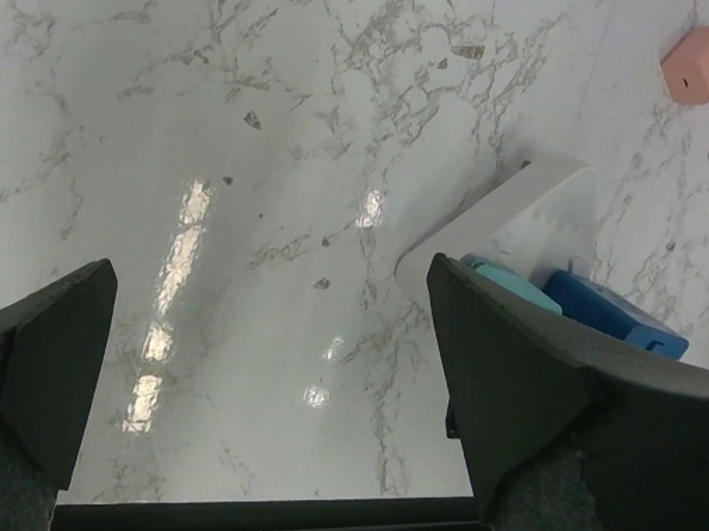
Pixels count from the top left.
The salmon-pink boxy plastic plug lies ahead of the gripper tips, along the gripper axis, by 25.0 cm.
To center on the salmon-pink boxy plastic plug, the arm must translate right.
